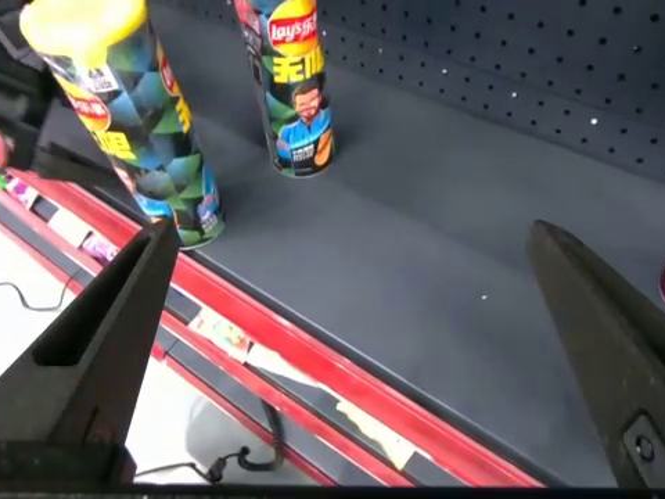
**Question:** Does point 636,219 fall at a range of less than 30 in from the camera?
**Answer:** yes

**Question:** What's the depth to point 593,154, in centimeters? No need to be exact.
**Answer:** 44 cm

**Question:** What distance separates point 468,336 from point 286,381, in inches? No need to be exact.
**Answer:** 18 in

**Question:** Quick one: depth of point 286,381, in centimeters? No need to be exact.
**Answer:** 75 cm

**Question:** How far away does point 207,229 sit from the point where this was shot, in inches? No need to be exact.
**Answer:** 15 in

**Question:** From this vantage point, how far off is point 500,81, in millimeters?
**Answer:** 440 mm

